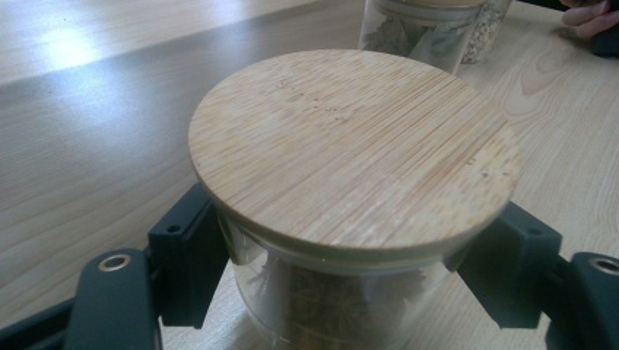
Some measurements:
> What's the camera's distance to the spot at pixel column 599, row 328, in centimetres?
4.9 cm.
> distance camera the spot at pixel column 149, row 69
Give it in centimetres.
25.6 cm.
> Please report the distance between the lens and the spot at pixel column 400, row 67. Give it in centimetres.
9.5 cm.
> Give the depth of the spot at pixel column 289, row 292 relative to the camera. Give it in centimetres.
6.4 cm.
> I'm trying to figure out if the spot at pixel column 437, row 136 or the spot at pixel column 245, row 32 is closer to the camera. Which?
The spot at pixel column 437, row 136.
